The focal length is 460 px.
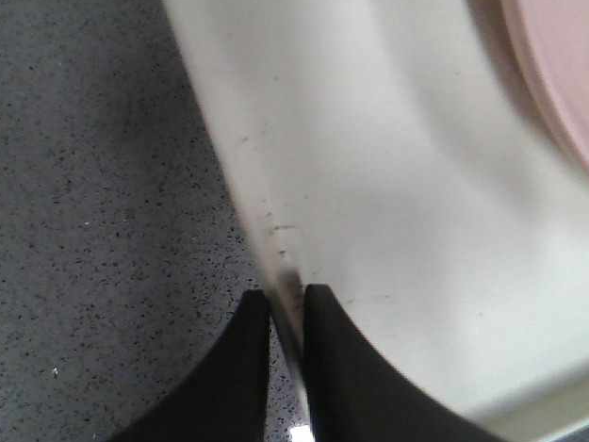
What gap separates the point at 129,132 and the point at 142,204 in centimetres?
4.5

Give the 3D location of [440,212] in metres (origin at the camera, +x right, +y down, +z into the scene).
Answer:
(0.042, -0.003, 0.134)

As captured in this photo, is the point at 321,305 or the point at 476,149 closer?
the point at 321,305

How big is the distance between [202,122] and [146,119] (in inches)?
1.35

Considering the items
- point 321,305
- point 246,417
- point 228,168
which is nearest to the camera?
point 246,417

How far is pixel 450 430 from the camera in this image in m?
0.064

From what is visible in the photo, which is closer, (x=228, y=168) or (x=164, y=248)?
(x=228, y=168)

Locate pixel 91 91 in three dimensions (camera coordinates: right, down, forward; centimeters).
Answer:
(-12.6, -8.0, 28.4)

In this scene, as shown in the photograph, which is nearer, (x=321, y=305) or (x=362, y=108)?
(x=321, y=305)

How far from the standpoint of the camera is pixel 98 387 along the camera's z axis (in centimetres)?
27.6

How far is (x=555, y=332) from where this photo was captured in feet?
0.472

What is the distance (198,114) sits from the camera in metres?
0.285

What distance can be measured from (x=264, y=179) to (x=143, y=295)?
0.596 ft

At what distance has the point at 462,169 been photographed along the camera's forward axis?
0.135 metres

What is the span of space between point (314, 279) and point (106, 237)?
7.52 inches

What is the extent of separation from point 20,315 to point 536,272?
274 millimetres

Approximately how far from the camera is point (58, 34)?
0.935 ft

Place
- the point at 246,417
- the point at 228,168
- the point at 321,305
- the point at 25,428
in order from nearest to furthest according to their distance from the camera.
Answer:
the point at 246,417
the point at 321,305
the point at 228,168
the point at 25,428

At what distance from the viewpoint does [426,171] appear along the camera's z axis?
0.133 m

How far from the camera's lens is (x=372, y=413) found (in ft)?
0.222

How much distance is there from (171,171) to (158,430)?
0.237 meters

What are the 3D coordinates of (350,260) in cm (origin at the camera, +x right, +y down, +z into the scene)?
(1.6, 1.1, 13.1)

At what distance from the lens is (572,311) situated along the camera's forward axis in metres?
0.144
